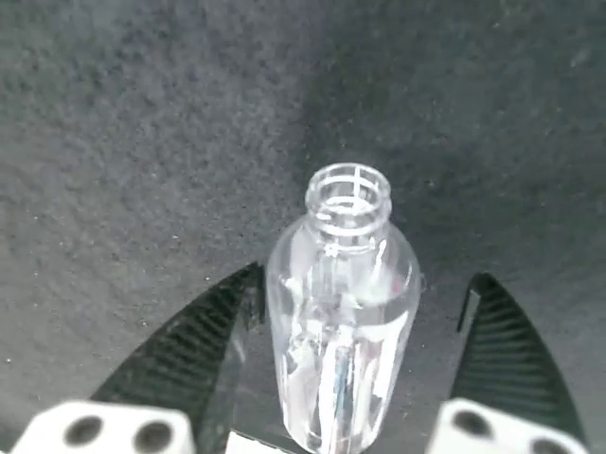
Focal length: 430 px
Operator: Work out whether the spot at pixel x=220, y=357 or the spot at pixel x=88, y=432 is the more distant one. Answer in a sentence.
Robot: Comparing the spot at pixel x=220, y=357 with the spot at pixel x=88, y=432, the object at greater depth is the spot at pixel x=220, y=357.
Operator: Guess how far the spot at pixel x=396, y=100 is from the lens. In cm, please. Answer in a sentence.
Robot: Looking through the camera, the spot at pixel x=396, y=100 is about 10.1 centimeters away.
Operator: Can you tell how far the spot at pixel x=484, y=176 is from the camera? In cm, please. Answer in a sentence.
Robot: From the lens, the spot at pixel x=484, y=176 is about 11.1 centimeters away.
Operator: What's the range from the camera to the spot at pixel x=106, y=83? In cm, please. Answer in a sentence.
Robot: In this image, the depth of the spot at pixel x=106, y=83 is roughly 10.9 centimeters.
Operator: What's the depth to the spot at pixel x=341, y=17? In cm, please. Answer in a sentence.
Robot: Looking through the camera, the spot at pixel x=341, y=17 is about 9.0 centimeters away.
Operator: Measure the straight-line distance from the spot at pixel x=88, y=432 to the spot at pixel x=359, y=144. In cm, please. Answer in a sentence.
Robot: The 3D distance between the spot at pixel x=88, y=432 and the spot at pixel x=359, y=144 comes to 8.4 centimeters.
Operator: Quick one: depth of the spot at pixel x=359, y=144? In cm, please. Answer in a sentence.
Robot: Looking through the camera, the spot at pixel x=359, y=144 is about 11.0 centimeters away.
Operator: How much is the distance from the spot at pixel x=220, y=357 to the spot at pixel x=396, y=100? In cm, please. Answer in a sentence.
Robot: Going straight from the spot at pixel x=220, y=357 to the spot at pixel x=396, y=100 covers 7.1 centimeters.
